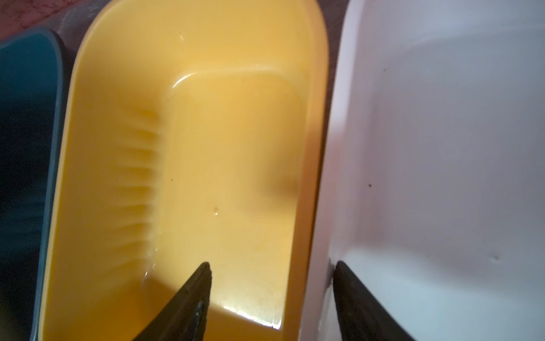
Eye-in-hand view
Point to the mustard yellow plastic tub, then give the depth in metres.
206,148, 0.156 meters
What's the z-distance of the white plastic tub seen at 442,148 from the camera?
Roughly 0.107 meters.
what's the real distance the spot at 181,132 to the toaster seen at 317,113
I don't see a toaster.
